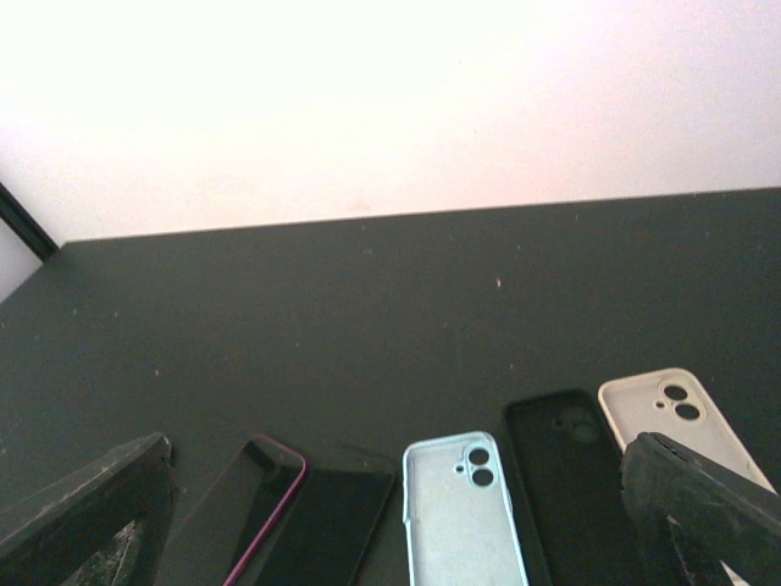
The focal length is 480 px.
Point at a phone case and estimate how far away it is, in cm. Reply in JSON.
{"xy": [461, 540], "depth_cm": 33.5}
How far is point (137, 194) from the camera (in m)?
0.751
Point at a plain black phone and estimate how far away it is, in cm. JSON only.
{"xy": [565, 451], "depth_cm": 36.4}
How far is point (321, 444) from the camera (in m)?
0.423
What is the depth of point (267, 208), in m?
0.709
